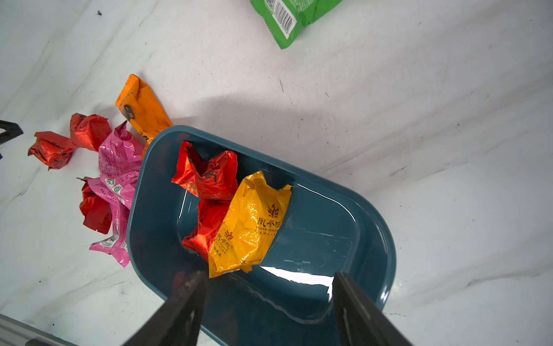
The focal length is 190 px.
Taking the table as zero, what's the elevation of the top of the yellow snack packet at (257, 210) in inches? approx. 2.1 in
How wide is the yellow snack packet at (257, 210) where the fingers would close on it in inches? approx. 2.0 in
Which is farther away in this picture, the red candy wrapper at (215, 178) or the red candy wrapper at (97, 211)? the red candy wrapper at (97, 211)
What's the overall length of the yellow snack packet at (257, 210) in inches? approx. 3.4 in
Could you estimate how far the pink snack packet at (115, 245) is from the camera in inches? approx. 10.4 in
